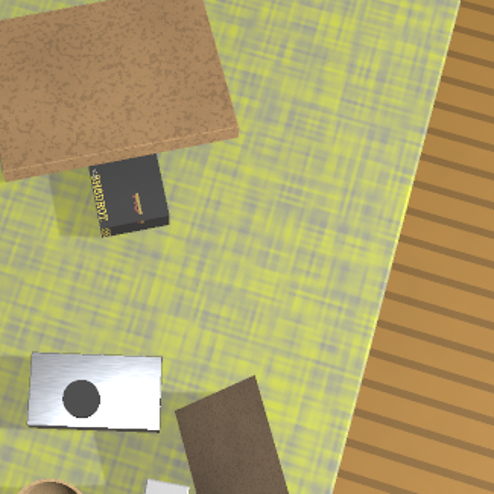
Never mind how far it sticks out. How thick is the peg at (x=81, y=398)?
2cm
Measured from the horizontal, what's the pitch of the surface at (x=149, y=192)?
0°
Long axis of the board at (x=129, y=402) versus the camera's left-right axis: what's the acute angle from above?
1°
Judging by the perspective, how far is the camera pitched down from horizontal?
75°
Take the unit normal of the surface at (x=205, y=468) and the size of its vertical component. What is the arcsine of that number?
30°
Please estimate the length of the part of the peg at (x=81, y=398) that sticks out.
1cm
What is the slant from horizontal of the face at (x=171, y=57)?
14°
